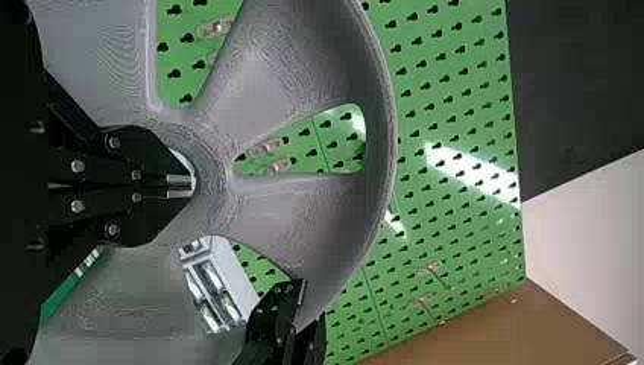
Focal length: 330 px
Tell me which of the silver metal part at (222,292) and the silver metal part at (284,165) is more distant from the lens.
silver metal part at (284,165)
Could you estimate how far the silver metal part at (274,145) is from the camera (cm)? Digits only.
70.9
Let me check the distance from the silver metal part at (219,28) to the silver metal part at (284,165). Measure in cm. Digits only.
29.7
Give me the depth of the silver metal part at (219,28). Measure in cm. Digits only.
61.0
